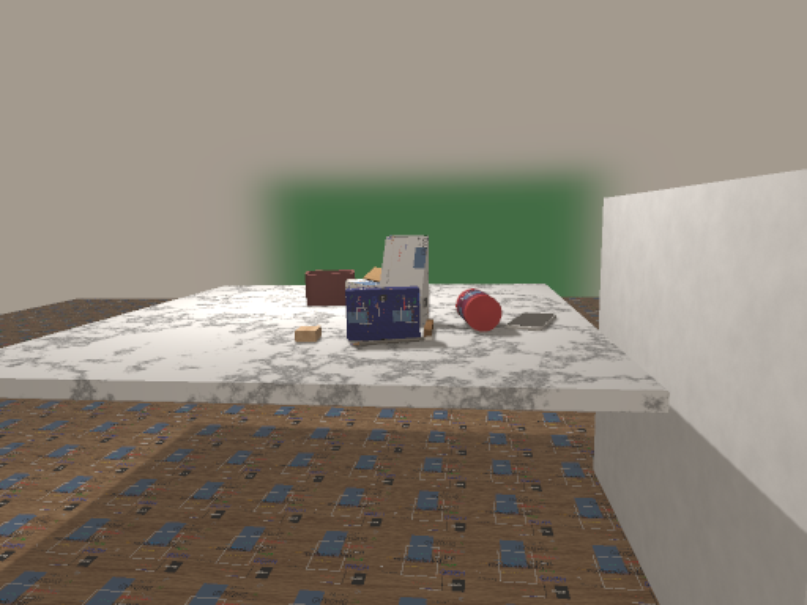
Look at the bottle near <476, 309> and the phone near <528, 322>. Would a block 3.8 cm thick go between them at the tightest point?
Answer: no
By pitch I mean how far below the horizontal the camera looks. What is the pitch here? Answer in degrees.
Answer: 9°
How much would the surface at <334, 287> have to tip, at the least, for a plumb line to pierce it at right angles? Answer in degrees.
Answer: 90°
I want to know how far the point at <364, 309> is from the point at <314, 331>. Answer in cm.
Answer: 9.9 cm
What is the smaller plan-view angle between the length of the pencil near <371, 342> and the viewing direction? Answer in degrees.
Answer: 77°
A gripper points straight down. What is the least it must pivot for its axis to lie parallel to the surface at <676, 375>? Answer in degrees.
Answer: 0°
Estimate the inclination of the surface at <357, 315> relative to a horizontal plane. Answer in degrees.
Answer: 90°
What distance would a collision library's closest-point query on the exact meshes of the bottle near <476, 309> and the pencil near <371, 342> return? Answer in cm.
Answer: 9.1 cm
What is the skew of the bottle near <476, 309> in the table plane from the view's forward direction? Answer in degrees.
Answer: 5°
